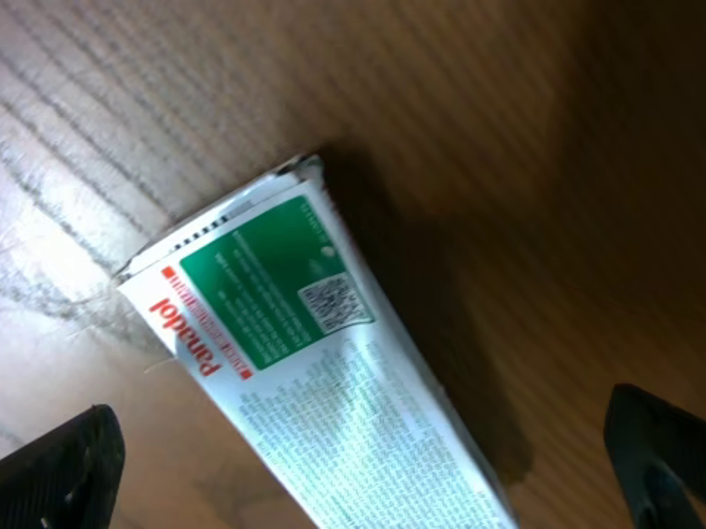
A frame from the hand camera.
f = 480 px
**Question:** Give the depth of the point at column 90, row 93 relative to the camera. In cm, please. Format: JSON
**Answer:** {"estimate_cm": 11.2}

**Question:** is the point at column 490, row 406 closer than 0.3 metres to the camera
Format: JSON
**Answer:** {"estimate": true}

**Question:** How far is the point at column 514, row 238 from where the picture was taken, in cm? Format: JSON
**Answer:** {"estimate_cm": 13.5}

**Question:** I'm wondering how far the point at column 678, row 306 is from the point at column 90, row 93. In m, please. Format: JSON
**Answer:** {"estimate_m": 0.176}

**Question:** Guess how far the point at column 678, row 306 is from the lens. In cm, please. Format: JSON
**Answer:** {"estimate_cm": 14.8}

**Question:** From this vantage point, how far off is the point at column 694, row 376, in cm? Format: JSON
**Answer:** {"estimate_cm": 15.9}

